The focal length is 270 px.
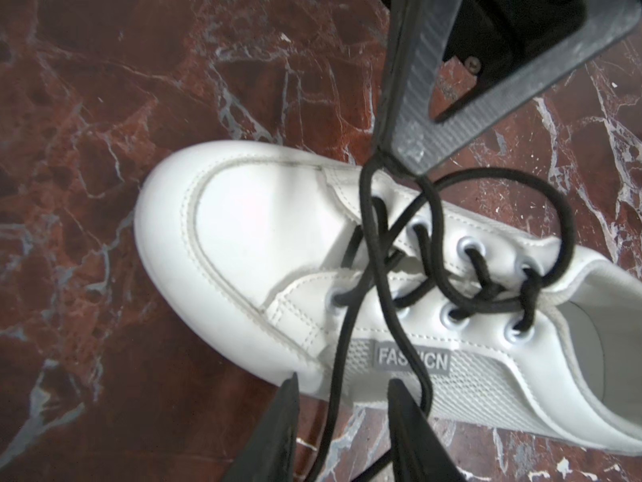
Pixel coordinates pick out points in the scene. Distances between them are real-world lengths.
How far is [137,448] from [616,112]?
1.382 ft

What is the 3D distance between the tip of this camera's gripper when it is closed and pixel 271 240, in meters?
0.06

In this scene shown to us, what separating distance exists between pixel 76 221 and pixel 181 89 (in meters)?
0.08

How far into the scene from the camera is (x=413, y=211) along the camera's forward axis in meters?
0.09

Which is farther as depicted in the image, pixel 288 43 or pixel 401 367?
pixel 288 43

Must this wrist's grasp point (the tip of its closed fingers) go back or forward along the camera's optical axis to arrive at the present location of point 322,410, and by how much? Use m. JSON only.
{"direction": "forward", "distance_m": 0.038}

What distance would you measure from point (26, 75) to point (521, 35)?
0.21 metres

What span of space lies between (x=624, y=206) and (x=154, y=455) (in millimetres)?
360

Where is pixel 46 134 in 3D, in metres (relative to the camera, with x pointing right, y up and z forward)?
(-0.122, 0.044, 0.132)

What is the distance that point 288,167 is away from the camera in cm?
10.3

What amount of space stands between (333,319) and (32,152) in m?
0.15

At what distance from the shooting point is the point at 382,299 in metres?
0.08

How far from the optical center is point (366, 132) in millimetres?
169

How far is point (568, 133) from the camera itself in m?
0.21

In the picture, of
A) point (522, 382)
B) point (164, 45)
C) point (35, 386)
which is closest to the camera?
point (522, 382)

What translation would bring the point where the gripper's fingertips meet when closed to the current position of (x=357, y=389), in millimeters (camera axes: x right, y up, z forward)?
(6, 1, 3)

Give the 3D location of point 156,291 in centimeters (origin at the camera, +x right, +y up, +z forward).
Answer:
(-7.3, -2.1, 12.9)

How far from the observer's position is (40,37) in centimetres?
14.0

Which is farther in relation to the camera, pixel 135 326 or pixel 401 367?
pixel 135 326

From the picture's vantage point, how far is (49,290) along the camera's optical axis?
0.12 meters

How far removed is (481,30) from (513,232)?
0.224 feet

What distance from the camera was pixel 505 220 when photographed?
0.18 m

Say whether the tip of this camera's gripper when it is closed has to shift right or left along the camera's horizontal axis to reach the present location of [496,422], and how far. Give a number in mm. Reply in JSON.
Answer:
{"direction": "right", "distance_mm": 58}

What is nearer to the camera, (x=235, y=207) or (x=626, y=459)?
(x=235, y=207)

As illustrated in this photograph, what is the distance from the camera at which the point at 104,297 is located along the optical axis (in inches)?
4.90

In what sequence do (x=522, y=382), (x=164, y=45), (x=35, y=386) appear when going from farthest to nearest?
(x=164, y=45)
(x=35, y=386)
(x=522, y=382)

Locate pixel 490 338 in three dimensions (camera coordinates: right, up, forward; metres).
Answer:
(0.057, -0.030, 0.085)
